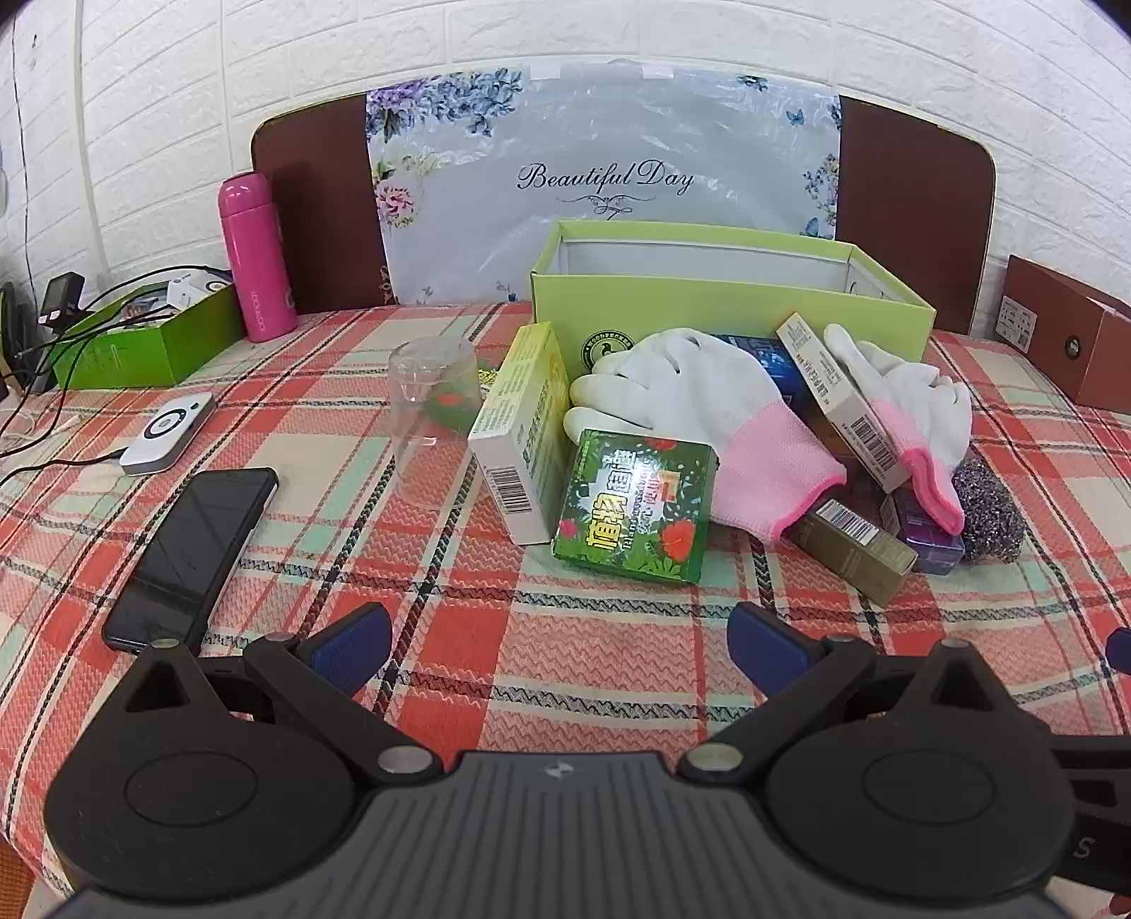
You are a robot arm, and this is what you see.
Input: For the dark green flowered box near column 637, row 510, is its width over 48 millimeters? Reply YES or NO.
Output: YES
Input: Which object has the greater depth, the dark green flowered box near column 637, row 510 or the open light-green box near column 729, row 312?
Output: the open light-green box
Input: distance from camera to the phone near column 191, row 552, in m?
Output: 0.240 meters
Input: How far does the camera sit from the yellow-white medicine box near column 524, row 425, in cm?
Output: 23.6 centimeters
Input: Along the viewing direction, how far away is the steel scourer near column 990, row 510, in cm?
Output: 21.7 centimeters
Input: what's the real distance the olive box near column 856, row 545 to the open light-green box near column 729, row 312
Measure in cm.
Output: 16.7 centimeters
